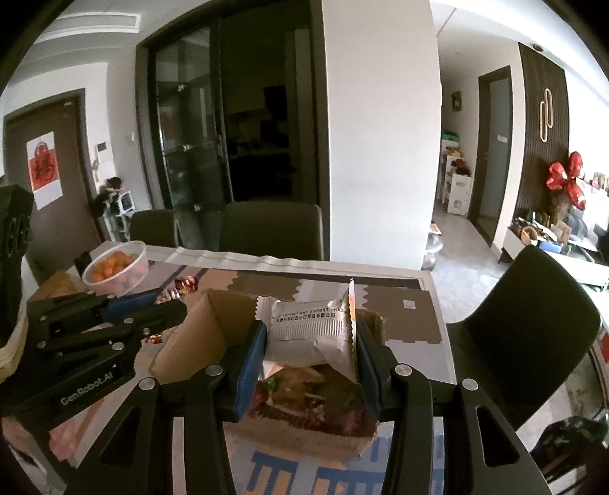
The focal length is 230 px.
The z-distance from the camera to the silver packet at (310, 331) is 10.4 cm.
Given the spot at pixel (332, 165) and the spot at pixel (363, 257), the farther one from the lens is the spot at pixel (363, 257).
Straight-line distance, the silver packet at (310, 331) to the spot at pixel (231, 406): 5.1 cm.
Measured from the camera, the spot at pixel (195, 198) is 173.5 cm away.
